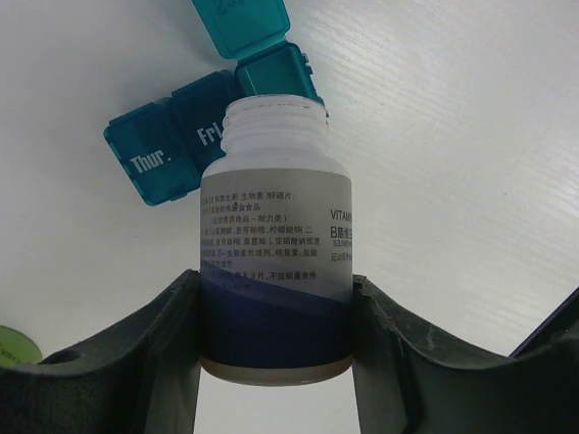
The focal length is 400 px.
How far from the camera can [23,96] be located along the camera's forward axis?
175 mm

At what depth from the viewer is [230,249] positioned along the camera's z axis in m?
0.114

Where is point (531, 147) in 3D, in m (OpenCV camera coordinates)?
(0.119, -0.034, 0.198)

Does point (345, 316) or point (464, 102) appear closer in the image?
point (345, 316)

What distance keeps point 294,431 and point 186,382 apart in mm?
214

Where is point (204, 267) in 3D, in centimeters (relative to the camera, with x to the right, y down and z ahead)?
(-2.6, 1.6, 12.3)

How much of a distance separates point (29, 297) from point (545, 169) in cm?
28.7

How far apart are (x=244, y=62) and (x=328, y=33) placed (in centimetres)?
4.1

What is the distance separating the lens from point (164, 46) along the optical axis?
169mm

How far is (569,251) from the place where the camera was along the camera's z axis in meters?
0.227

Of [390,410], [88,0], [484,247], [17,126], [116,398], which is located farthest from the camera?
[484,247]

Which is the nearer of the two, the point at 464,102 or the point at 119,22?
the point at 119,22

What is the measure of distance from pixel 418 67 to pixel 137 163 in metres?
0.129

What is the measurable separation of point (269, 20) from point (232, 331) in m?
0.107

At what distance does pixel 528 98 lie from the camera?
0.187m

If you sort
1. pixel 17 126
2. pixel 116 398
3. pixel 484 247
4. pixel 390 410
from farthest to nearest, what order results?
1. pixel 484 247
2. pixel 17 126
3. pixel 390 410
4. pixel 116 398

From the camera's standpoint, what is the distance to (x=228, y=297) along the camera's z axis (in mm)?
113

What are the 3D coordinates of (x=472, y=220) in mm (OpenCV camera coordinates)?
(98, 2, 215)

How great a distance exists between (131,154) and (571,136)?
0.677ft

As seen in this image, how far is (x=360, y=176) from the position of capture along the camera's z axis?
200mm

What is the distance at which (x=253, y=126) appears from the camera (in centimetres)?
12.3

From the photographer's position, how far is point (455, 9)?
16.9 centimetres
